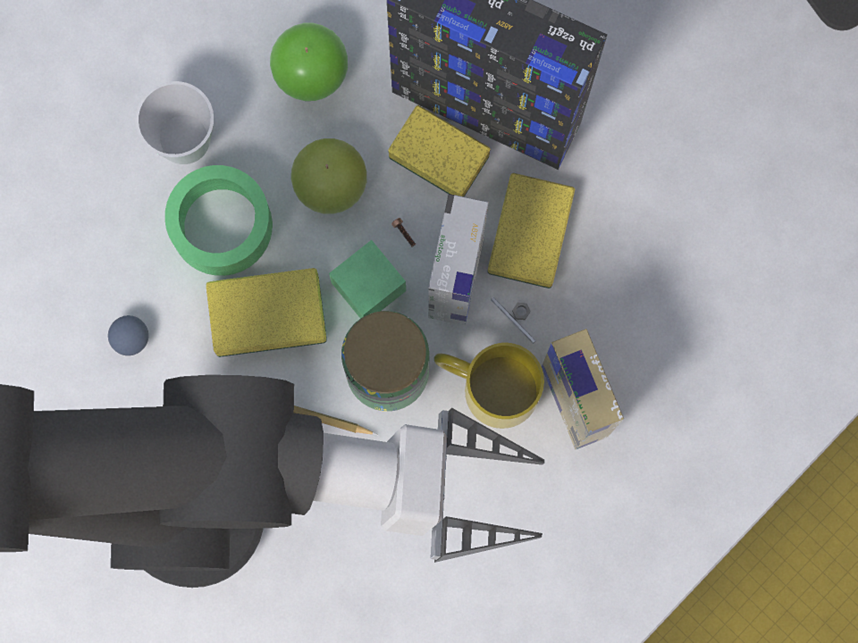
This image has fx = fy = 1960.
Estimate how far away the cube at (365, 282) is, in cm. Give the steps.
Actual size: about 5.6 cm
Opposite edges: (345, 299), (390, 263)
Apparent size = sqrt((390 - 345)^2 + (299 - 263)^2) = 58 px
Distance = focal length * actual size / apparent size = 1960 * 5.6 / 58 = 189.2 cm
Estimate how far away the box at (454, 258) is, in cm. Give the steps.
Actual size: about 4.0 cm
Opposite edges: (435, 255), (477, 263)
Apparent size = sqrt((477 - 435)^2 + (263 - 255)^2) = 43 px
Distance = focal length * actual size / apparent size = 1960 * 4.0 / 43 = 182.3 cm
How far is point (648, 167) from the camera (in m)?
2.000
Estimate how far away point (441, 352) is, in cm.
196.9
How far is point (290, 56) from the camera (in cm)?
194.5
